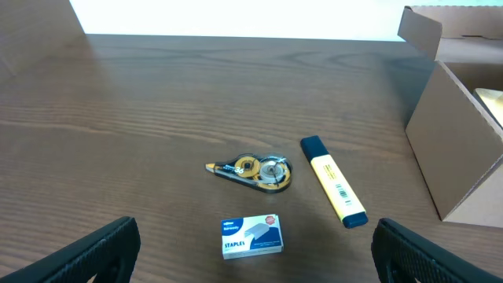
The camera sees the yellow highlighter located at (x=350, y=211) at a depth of 239 mm.
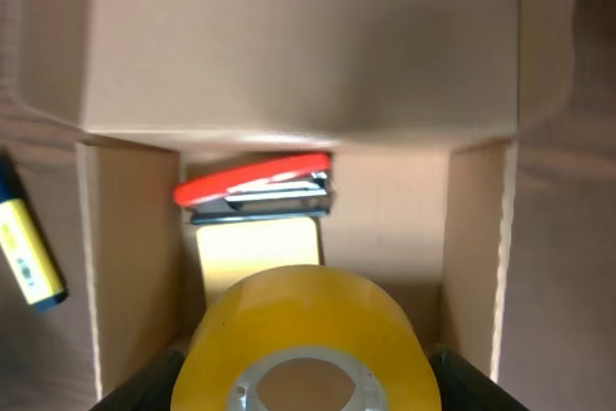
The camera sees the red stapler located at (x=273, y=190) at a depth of 269 mm.
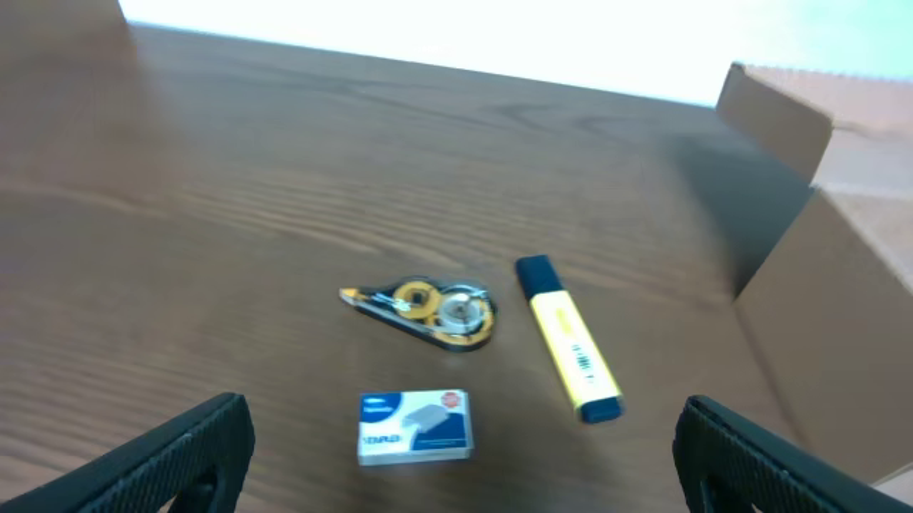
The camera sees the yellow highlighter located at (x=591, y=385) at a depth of 248 mm.
